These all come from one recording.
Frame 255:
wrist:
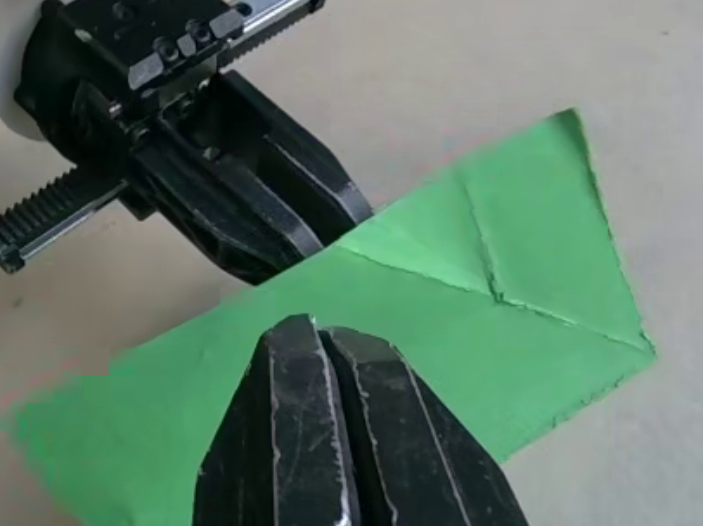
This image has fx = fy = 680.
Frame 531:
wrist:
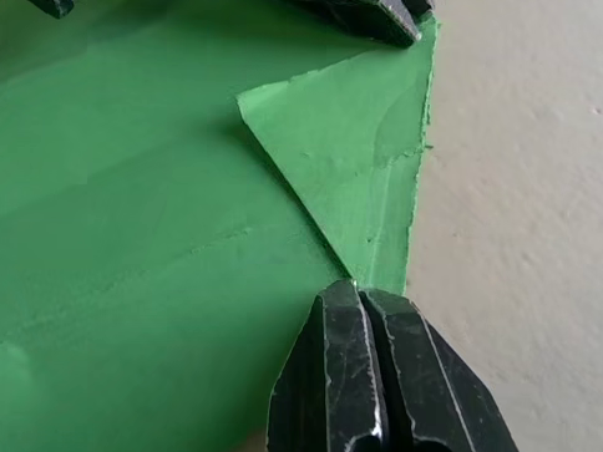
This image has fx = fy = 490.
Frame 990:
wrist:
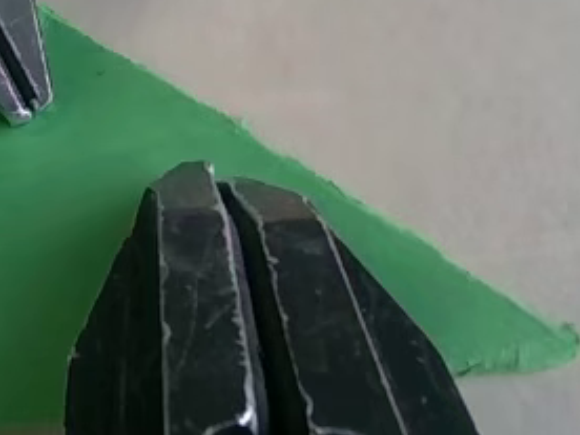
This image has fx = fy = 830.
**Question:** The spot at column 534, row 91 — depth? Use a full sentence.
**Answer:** In camera coordinates, the spot at column 534, row 91 has a depth of 0.119 m.

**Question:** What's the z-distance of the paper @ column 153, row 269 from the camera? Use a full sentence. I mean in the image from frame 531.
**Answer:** The paper @ column 153, row 269 appears at a camera distance of 0.111 m.

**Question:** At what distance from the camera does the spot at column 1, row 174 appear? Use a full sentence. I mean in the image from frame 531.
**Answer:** The spot at column 1, row 174 sits 0.128 m from the camera.

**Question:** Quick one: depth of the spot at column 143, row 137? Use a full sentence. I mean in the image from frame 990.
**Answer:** Along the camera's viewing axis, the spot at column 143, row 137 is 0.107 m out.

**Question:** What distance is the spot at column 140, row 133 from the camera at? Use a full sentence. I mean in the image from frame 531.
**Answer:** The distance from the camera to the spot at column 140, row 133 comes out to 0.131 m.

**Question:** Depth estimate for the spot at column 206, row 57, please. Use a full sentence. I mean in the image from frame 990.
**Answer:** Measured from the camera, the spot at column 206, row 57 is 0.119 m away.

